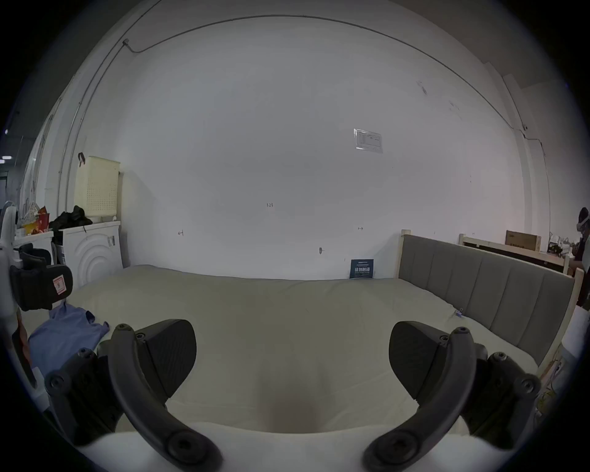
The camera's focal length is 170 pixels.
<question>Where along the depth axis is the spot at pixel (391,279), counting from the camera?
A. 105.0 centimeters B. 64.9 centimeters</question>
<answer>A</answer>
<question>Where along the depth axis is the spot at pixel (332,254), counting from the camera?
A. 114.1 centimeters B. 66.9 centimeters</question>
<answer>A</answer>
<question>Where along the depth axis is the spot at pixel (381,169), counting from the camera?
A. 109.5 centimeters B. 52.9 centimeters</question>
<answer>A</answer>
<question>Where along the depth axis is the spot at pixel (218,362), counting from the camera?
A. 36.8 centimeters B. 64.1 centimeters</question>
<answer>A</answer>
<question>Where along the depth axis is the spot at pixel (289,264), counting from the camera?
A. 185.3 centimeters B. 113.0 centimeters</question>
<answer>B</answer>
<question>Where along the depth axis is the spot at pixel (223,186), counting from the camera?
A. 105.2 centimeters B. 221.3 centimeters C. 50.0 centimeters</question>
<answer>A</answer>
